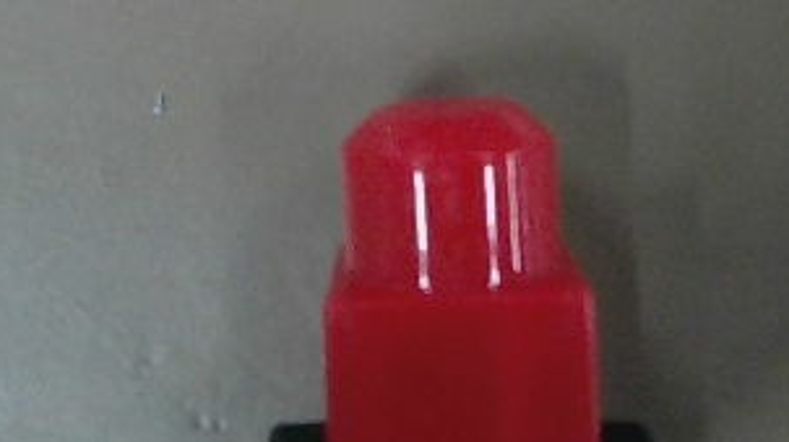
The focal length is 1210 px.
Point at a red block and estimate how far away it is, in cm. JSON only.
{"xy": [462, 367], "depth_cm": 13.8}
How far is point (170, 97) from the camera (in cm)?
16.8
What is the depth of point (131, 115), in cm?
16.8
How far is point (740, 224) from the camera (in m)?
0.166
